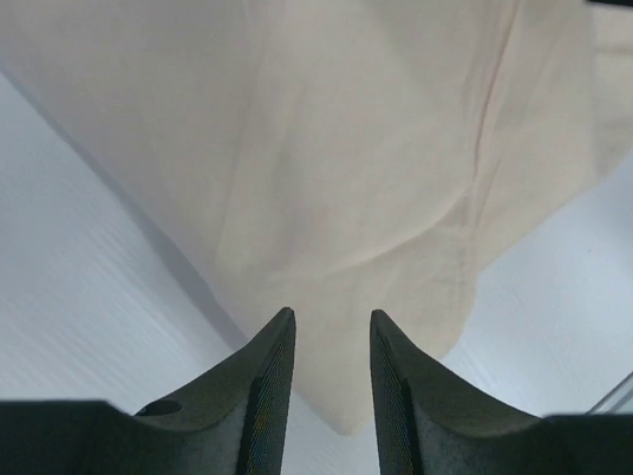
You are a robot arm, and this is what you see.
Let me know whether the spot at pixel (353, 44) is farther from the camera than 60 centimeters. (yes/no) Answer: no
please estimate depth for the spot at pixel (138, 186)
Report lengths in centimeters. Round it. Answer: The range from the camera to the spot at pixel (138, 186) is 28 centimeters.
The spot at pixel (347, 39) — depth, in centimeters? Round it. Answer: In camera coordinates, the spot at pixel (347, 39) has a depth of 31 centimeters.
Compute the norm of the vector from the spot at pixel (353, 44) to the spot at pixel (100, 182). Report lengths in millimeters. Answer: The direct distance between the spot at pixel (353, 44) and the spot at pixel (100, 182) works out to 182 millimeters.
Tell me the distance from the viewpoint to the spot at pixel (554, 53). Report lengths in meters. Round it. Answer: The spot at pixel (554, 53) sits 0.35 meters from the camera.
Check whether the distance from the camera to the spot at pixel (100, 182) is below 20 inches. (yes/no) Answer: yes
